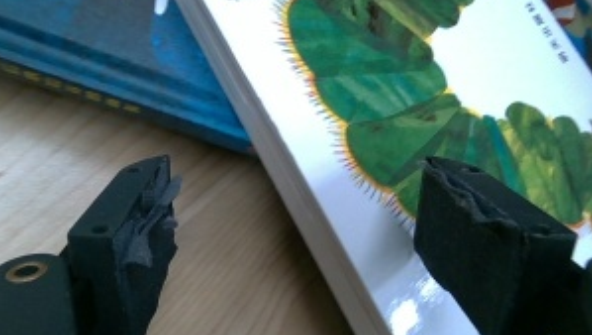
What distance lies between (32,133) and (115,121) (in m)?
0.02

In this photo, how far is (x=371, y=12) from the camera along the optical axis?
0.422 ft

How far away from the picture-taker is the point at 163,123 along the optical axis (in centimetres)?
11.1

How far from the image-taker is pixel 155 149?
0.13 meters

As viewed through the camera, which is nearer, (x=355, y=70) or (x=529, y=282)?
(x=529, y=282)

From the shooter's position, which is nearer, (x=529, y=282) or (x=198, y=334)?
(x=529, y=282)

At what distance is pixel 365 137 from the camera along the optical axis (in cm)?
11.4

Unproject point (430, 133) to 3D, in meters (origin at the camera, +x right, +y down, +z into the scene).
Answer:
(0.037, -0.009, 0.124)

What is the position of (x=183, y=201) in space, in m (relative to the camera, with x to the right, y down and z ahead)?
(-0.035, 0.010, 0.130)

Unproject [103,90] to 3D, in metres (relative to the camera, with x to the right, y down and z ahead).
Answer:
(-0.047, -0.019, 0.101)

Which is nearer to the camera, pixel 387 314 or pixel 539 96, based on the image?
pixel 387 314

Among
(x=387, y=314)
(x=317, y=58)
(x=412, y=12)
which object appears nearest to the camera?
(x=387, y=314)

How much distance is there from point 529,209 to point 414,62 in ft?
0.22

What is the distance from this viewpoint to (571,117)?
0.502 feet

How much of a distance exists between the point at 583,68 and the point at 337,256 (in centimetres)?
12.6

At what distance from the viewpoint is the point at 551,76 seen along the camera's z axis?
0.16 meters

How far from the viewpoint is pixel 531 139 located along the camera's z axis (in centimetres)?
14.2

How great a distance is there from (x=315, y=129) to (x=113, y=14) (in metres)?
0.06

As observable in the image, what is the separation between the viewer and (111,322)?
0.223ft

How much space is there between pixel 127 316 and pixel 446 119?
10.1 cm

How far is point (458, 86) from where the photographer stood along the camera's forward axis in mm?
135

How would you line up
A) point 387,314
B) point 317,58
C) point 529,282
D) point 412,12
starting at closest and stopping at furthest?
point 529,282 < point 387,314 < point 317,58 < point 412,12

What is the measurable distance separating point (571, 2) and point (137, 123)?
19.4 centimetres
